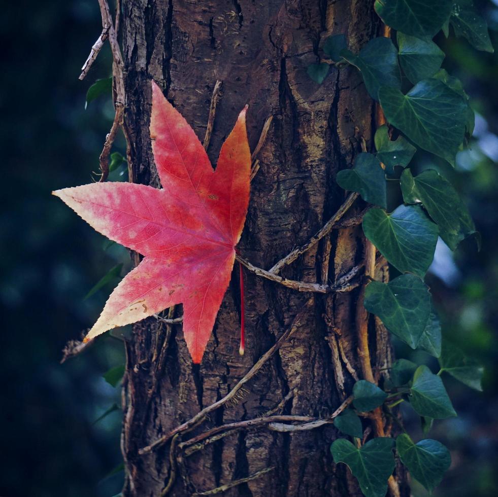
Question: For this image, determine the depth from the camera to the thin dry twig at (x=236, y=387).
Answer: around 41.9 cm

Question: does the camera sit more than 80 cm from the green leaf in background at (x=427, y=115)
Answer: no

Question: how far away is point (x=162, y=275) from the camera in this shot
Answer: around 39.0 cm

